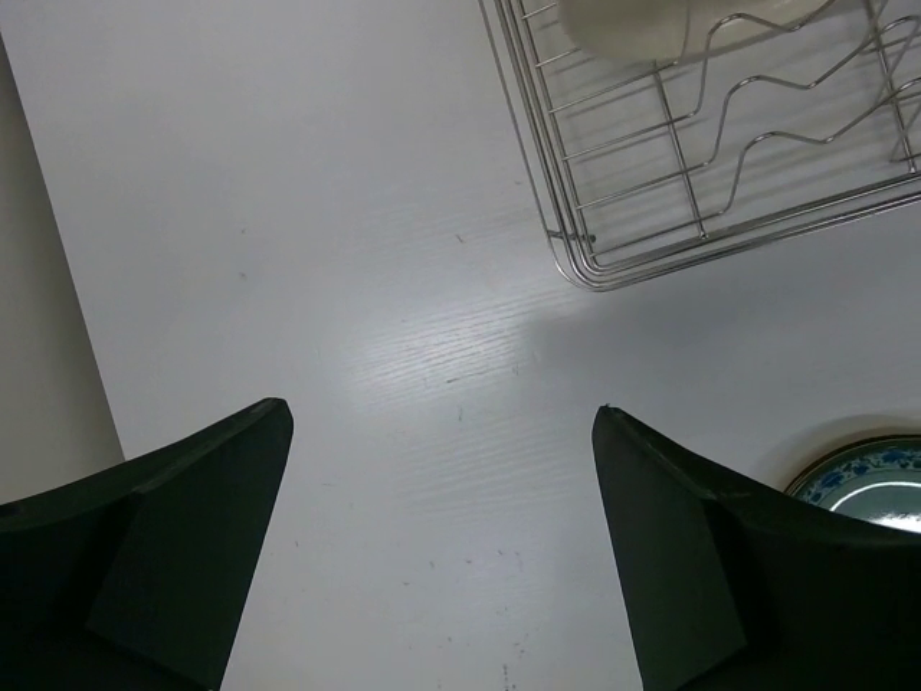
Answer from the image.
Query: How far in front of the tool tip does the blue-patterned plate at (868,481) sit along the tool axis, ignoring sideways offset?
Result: 68 millimeters
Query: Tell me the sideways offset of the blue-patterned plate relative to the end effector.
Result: 243 millimeters right
